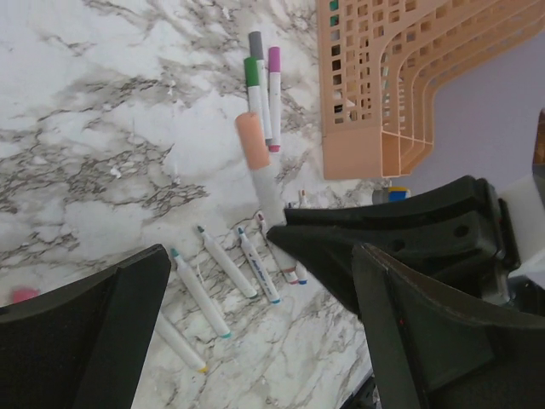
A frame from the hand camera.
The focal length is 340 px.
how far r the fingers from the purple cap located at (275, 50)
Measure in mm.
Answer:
Around 314 mm.
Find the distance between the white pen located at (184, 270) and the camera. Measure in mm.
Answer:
Around 289 mm.
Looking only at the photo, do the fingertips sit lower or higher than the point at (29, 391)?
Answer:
Higher.
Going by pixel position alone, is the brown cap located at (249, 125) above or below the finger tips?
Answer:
Above.
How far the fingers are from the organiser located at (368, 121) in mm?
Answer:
Around 359 mm.
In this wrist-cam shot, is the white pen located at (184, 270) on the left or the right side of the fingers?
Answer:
Left.
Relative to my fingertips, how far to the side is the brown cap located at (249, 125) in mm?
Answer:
Left: 6 mm.
